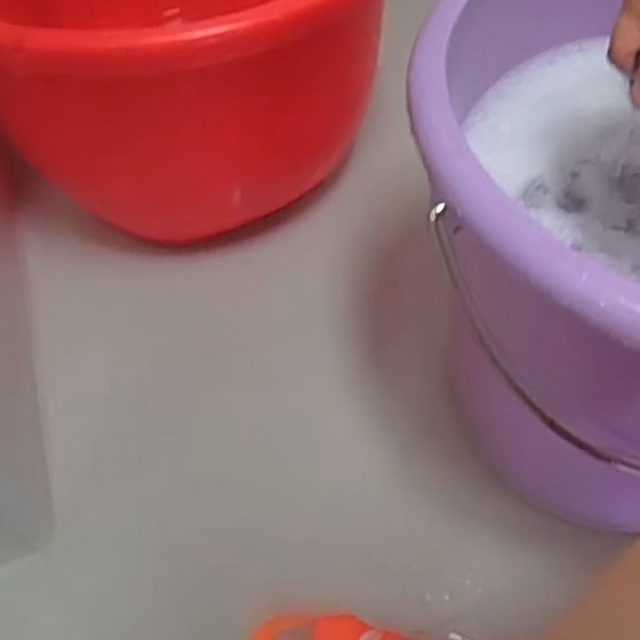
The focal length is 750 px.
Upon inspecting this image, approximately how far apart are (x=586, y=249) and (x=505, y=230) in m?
0.16

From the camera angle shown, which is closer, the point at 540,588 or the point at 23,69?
the point at 23,69

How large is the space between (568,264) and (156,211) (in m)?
0.51

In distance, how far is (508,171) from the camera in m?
0.53

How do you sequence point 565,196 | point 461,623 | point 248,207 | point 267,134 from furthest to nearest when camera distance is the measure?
point 248,207 > point 267,134 > point 461,623 > point 565,196

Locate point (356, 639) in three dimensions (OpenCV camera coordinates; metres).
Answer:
(0.028, 0.224, 0.556)

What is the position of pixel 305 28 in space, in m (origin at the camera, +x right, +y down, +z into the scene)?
(-0.011, -0.224, 0.558)

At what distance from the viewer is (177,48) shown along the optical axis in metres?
0.53

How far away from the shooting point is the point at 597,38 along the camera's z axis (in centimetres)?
57.2

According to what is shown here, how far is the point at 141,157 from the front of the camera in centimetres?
67.1

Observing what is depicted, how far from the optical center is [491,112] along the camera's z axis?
0.56 metres

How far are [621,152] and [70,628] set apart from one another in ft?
1.86

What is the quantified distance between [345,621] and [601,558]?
0.22m

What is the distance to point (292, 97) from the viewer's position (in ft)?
2.09

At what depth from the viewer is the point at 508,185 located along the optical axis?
0.52 meters

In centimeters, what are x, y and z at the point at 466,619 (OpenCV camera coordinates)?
(11.7, 23.4, 60.9)

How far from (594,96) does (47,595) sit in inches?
23.14

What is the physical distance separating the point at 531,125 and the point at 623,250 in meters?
0.12

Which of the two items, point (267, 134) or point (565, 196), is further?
point (267, 134)

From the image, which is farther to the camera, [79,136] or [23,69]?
[79,136]

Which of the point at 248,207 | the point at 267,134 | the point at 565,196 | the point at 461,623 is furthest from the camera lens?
the point at 248,207

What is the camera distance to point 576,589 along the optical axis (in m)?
0.61

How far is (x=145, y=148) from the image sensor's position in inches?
25.83
